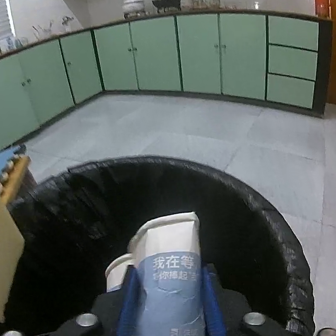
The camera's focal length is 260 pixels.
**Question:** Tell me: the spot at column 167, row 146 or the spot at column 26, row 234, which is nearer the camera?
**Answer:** The spot at column 26, row 234.

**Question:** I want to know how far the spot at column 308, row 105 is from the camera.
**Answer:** 1.7 m.

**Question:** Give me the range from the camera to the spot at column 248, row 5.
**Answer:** 1.9 m.

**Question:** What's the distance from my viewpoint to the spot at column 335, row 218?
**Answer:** 0.9 m.

